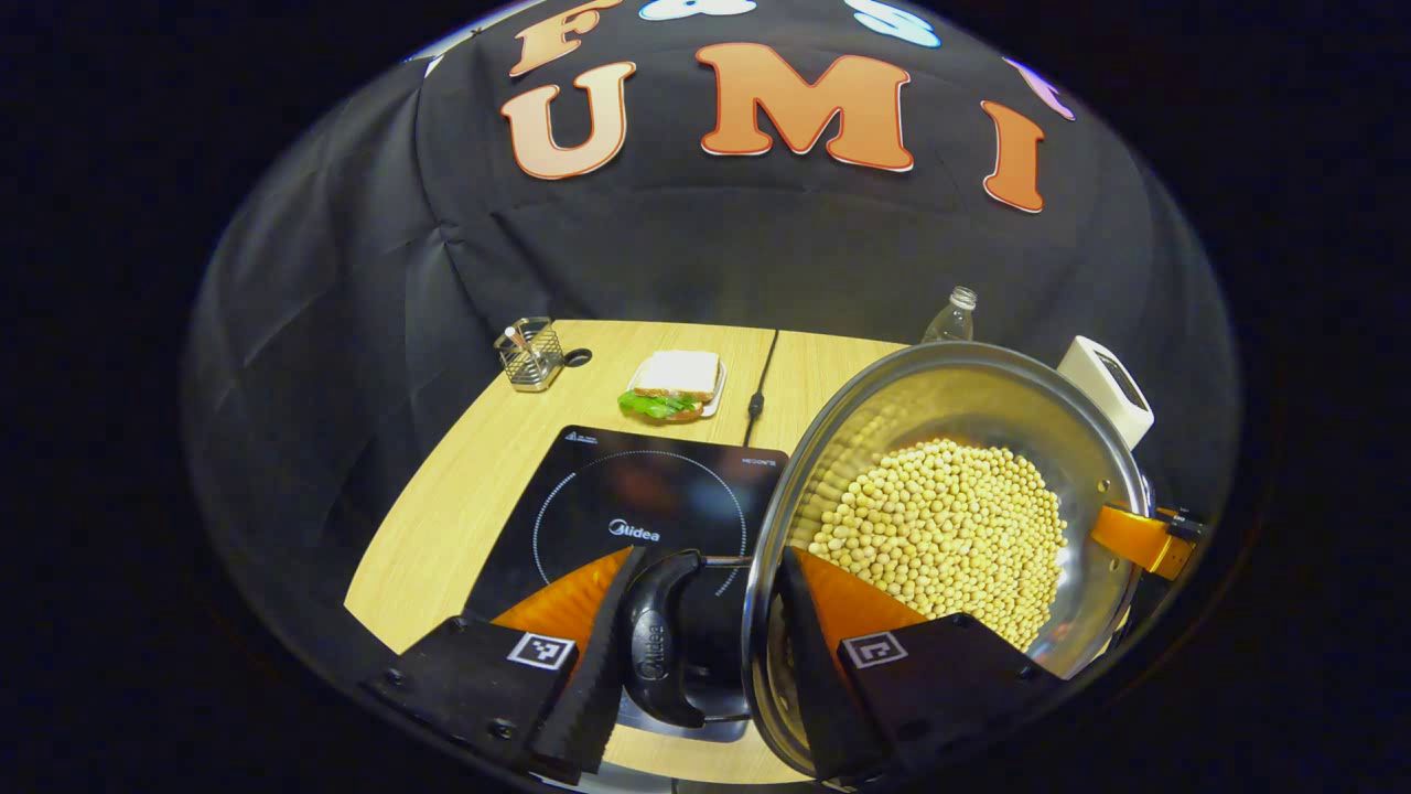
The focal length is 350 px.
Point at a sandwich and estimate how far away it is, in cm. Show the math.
Pixel: (674, 384)
Endpoints: (637, 377), (713, 391)
Size in the image = sqrt((713 - 637)**2 + (391 - 377)**2) = 77 px
Real size ~ 10.4 cm
Distance = focal length * real size / size in the image = 350 * 10.4 / 77 = 47.3 cm
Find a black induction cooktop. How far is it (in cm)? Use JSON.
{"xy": [604, 516], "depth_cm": 28.9}
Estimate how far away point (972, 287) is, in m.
0.47
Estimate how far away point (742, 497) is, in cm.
30.3
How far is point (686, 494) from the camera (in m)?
0.31
